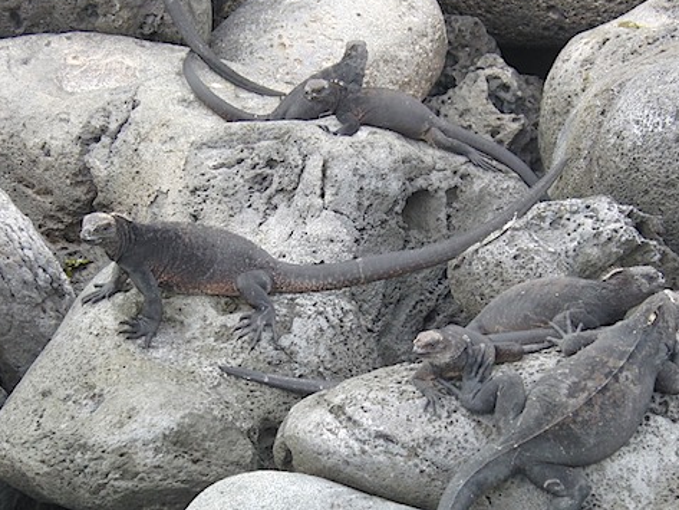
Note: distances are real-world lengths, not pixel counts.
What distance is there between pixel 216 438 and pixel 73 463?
541 millimetres

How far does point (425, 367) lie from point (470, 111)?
9.99 feet

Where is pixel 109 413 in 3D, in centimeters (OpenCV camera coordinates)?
(-88, 61, 506)

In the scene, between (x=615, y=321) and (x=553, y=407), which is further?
(x=615, y=321)

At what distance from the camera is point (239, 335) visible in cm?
546

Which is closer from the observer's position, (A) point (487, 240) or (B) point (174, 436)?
(B) point (174, 436)

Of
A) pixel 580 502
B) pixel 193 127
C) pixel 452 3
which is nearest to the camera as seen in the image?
pixel 580 502

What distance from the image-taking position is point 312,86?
664cm

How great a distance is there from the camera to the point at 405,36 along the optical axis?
24.6ft

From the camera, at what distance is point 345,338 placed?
221 inches

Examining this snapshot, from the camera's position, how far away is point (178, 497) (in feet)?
16.5

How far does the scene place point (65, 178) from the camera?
6.68 metres

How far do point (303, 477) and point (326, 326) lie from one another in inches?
46.8

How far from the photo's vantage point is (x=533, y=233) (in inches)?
226

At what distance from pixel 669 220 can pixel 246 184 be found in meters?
1.95

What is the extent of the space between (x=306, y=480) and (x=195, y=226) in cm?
165

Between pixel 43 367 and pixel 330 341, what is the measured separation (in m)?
1.19

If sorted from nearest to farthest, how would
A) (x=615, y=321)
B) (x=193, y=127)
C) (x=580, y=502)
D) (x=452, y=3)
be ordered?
1. (x=580, y=502)
2. (x=615, y=321)
3. (x=193, y=127)
4. (x=452, y=3)

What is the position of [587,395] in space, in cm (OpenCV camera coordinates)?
(86, 49, 453)

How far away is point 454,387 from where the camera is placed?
4715 mm

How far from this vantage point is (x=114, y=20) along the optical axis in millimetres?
7507

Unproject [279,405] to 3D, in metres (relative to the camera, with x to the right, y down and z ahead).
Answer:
(-0.24, 0.60, 5.26)

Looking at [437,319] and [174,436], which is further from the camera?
[437,319]
